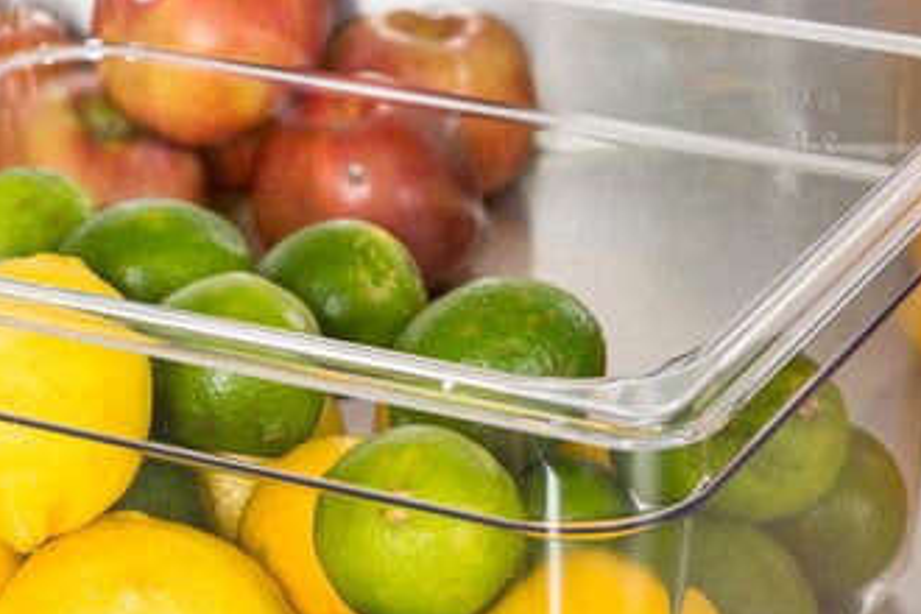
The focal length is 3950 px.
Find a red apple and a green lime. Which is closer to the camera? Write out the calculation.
Red apple: at (207, 26), depth ≈ 130.1 cm
Green lime: at (768, 464), depth ≈ 104.2 cm
Comparison: 104.2 < 130.1
Closer: green lime
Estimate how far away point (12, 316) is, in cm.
102.2
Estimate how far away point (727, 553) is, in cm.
102.6
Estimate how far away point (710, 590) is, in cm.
101.7
